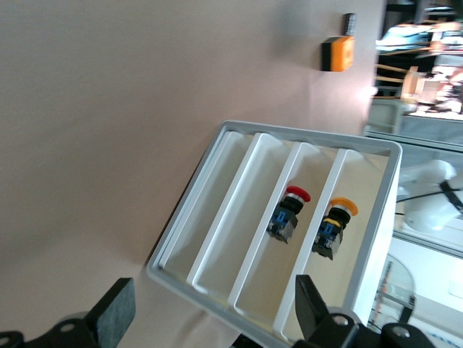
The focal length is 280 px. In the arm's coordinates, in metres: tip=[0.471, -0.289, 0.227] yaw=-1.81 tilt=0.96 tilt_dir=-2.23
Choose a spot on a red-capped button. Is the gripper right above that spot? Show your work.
Red-capped button: pixel (289, 212)
Where the gripper would land: (46, 182)
Gap right in the image ≈ 0.221 m
Gap up in the image ≈ -0.084 m
Image right, in the arm's axes = (cos(yaw), sin(yaw)) = (cos(-1.81), sin(-1.81)) = (-0.237, -0.972)
Image up, in the arm's axes = (-sin(yaw), cos(yaw)) = (0.972, -0.237)
Move = gap right · image right + gap up · image up = 0.221 · (-0.237, -0.972) + (-0.084) · (0.972, -0.237) = (-0.134, -0.195) m
Goal = tip + move = (0.471, -0.289) + (-0.134, -0.195) = (0.337, -0.484) m
Length of the move = √((-0.134)² + (-0.195)²) = 0.237 m
Lined up (within 0.02 m)? 0.237 ≥ 0.02, so no
